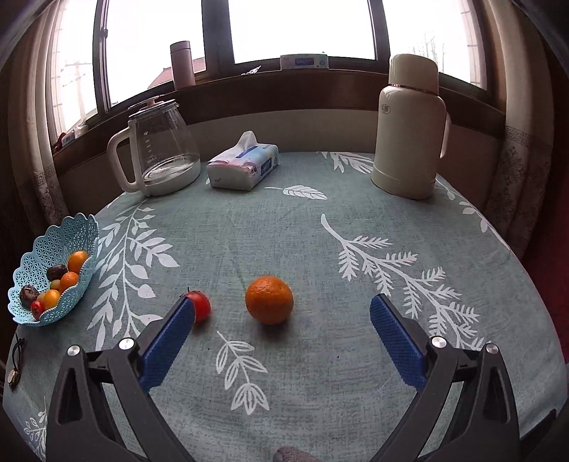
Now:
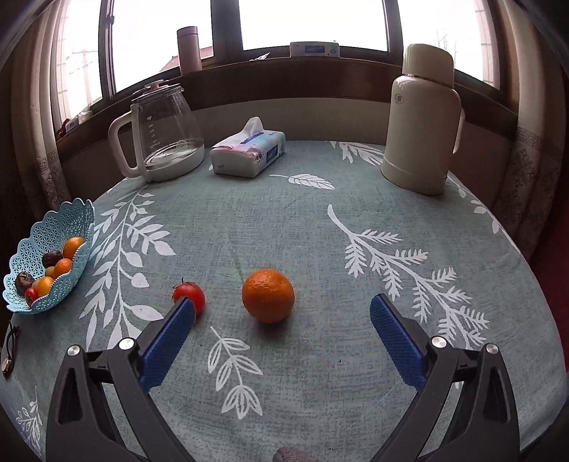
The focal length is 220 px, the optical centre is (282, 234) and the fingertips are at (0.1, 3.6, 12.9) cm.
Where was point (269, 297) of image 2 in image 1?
[270, 301]
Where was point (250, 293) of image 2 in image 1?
[253, 298]
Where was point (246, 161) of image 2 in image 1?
[242, 175]
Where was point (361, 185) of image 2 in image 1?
[352, 194]
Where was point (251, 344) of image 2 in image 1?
[255, 345]
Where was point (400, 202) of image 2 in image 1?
[390, 208]
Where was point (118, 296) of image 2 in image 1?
[125, 306]
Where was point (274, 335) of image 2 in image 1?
[276, 336]
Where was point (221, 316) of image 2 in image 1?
[226, 321]
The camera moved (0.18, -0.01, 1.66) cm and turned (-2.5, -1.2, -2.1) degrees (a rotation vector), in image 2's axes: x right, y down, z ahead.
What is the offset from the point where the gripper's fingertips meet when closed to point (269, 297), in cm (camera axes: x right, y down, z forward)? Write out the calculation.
Match in image 1: (270, 301)
Lens distortion: small
Without the rotation = (270, 301) rotated by (2.5, 1.2, 2.1) degrees = (272, 290)
Shift in y = 290 - 297 = -7 px, too small to triangulate
Depth: about 14.5 cm
Right of the camera: about -0.9 cm
Down from the camera: about 4.3 cm
From the fingertips = (right, down, depth) - fingertips = (-0.9, 4.3, 14.5) - (0.1, 3.6, 12.9) = (-1.0, 0.7, 1.6) cm
Between the fingers? maybe
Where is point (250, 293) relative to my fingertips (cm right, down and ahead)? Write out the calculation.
Match in image 1: (253, 298)
Lens distortion: small
Without the rotation = (253, 298) rotated by (2.5, 1.2, 2.1) degrees = (256, 287)
Shift in x = 256 - 250 = 6 px, too small to triangulate
Depth: about 14.7 cm
Right of the camera: about -2.2 cm
Down from the camera: about 4.1 cm
From the fingertips = (right, down, depth) - fingertips = (-2.2, 4.1, 14.7) - (0.1, 3.6, 12.9) = (-2.3, 0.5, 1.8) cm
Between the fingers? no
